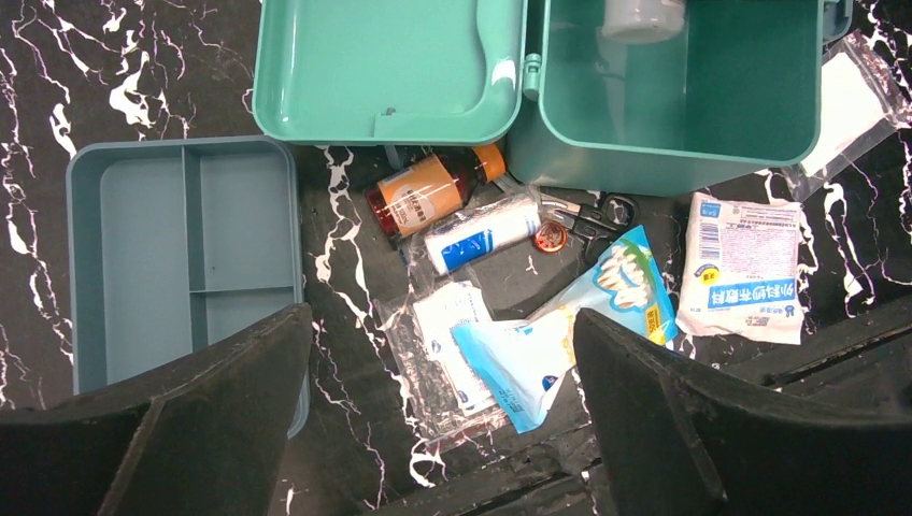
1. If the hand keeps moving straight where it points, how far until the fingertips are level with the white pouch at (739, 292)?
Approx. 0.13 m.
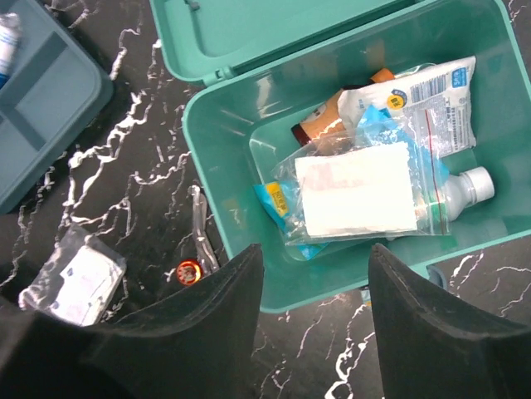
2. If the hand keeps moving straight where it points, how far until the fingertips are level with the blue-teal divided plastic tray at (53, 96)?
Approx. 0.26 m.
